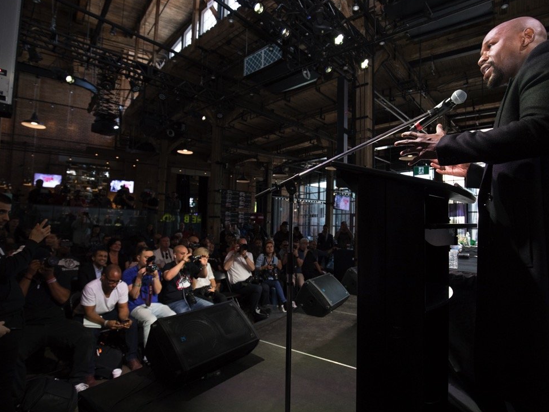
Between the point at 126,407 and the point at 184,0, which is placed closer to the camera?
the point at 126,407

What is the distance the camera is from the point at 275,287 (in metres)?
6.19

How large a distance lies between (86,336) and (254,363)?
2.14m

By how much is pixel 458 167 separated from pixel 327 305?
2.34m

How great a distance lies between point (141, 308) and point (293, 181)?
10.8 feet

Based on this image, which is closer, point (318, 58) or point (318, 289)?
point (318, 289)

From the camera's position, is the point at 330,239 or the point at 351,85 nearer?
the point at 351,85

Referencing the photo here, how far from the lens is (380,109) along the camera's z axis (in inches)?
409

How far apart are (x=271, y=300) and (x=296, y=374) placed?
4186 millimetres

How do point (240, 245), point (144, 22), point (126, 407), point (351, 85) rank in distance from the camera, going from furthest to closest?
point (144, 22)
point (351, 85)
point (240, 245)
point (126, 407)

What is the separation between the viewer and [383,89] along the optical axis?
30.4ft

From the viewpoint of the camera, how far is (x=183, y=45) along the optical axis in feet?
35.4

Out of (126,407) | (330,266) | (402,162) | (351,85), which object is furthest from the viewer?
(402,162)

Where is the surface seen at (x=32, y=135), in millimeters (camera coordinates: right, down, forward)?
(-10962, -3188, 14814)

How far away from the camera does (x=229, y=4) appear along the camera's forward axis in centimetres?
782

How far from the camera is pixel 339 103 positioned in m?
6.53

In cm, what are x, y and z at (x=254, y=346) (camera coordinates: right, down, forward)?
(-14, 105, 229)

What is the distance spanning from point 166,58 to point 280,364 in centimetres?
1060

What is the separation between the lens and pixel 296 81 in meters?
7.33

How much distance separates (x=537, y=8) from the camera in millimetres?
5640

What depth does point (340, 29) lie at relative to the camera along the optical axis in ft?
19.5

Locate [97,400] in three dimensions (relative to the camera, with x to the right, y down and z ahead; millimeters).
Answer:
(-966, 1067, 1741)

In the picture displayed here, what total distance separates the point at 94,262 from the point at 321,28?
5266 mm
